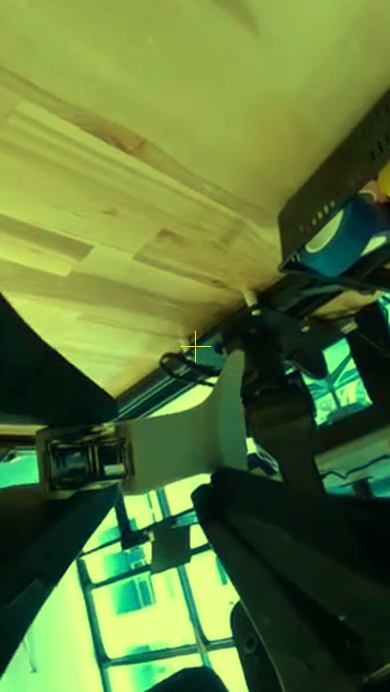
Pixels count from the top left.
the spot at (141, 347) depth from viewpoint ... 61 cm
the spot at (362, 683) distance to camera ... 11 cm
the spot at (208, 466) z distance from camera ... 11 cm
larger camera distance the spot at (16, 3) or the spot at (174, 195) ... the spot at (174, 195)
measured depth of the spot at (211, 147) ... 38 cm
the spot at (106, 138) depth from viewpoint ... 34 cm
